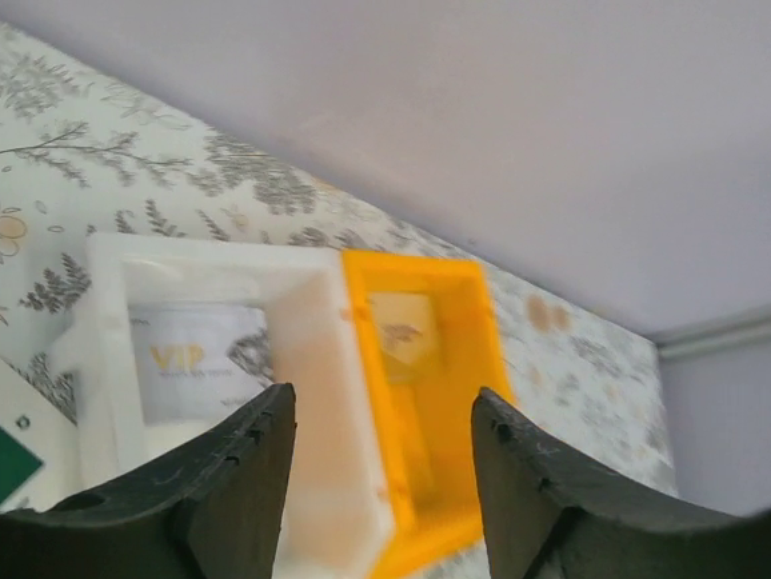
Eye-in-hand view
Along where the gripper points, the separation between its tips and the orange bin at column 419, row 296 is 17.3 cm.
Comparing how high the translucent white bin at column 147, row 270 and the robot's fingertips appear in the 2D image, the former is higher.
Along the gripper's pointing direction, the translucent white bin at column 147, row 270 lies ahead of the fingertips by 8.5 cm.
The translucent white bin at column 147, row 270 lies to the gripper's left.
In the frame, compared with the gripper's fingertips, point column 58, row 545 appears lower.
